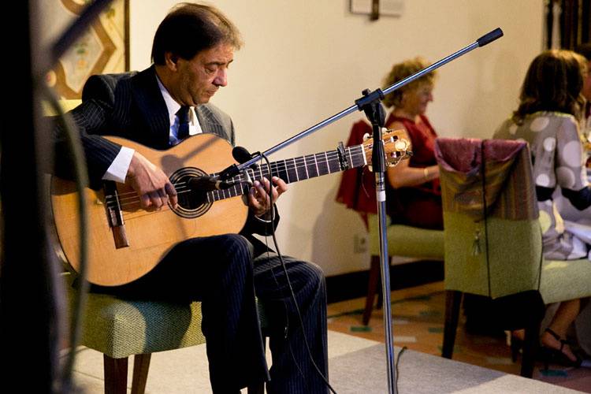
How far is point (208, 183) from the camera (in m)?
1.998
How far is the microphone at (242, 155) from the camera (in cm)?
187.9
